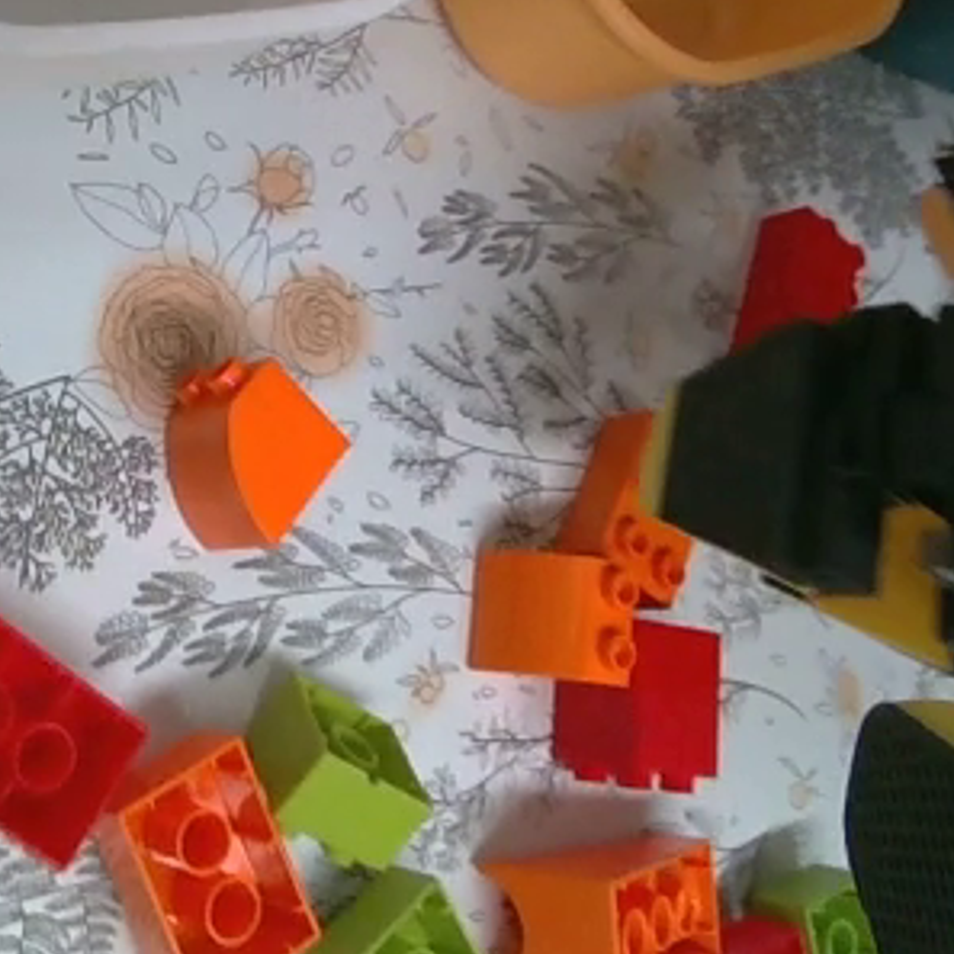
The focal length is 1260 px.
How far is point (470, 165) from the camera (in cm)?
36.8
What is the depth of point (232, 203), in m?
0.32
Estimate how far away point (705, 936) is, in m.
0.34
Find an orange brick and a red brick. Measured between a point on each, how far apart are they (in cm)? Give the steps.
Orange brick: pixel (210, 875), depth ≈ 26.2 cm
Red brick: pixel (8, 730), depth ≈ 24.3 cm
Difference in the image plane ≈ 5.3 cm
Depth difference = 26.2 - 24.3 = 1.9 cm
Total distance = √(difference in the image plane² + depth difference²) = √(5.3² + 1.9²) = 5.6 cm
